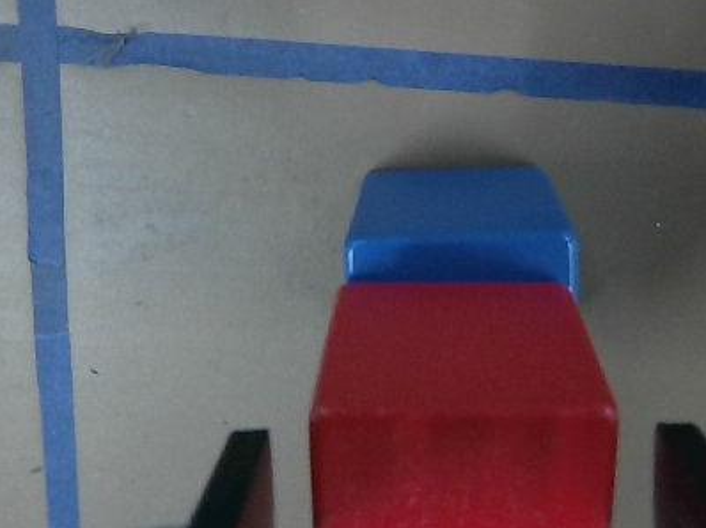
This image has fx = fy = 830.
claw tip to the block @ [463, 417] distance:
2.8 cm
